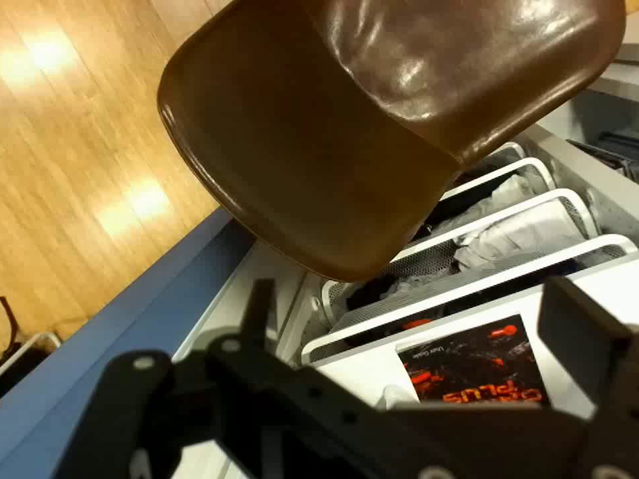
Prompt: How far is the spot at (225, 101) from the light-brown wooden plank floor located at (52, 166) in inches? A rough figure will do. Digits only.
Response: 42

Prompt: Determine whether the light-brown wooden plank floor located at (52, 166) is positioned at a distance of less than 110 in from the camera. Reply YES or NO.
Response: YES

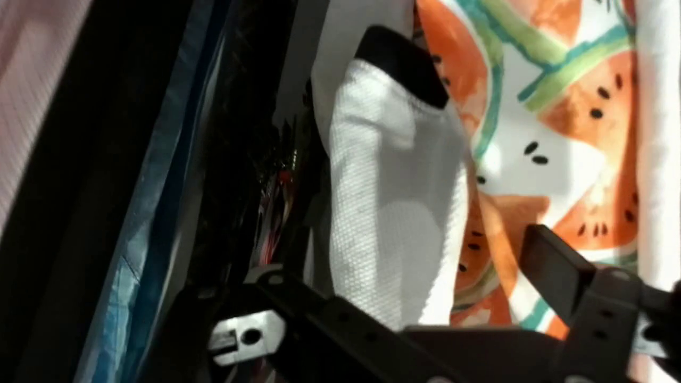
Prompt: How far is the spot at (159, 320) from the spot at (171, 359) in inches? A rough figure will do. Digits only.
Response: 6

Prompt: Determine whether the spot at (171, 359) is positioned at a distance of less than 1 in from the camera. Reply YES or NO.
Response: NO

